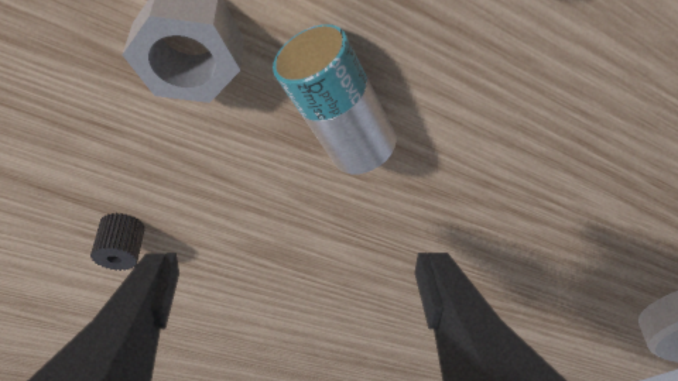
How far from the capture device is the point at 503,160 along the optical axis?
239 millimetres

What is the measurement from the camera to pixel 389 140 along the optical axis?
198 millimetres

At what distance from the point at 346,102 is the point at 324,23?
0.03 metres

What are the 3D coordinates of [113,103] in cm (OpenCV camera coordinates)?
(-8.7, -3.4, 20.3)

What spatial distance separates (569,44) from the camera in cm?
19.1

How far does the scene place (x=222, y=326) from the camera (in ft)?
1.22

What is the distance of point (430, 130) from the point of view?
222 mm

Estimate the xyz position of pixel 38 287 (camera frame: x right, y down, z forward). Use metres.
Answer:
(-0.183, 0.059, 0.320)

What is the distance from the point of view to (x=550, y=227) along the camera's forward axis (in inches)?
11.15

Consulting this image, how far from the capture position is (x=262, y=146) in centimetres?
22.6

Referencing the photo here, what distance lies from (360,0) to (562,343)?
328mm

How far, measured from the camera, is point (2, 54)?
182mm
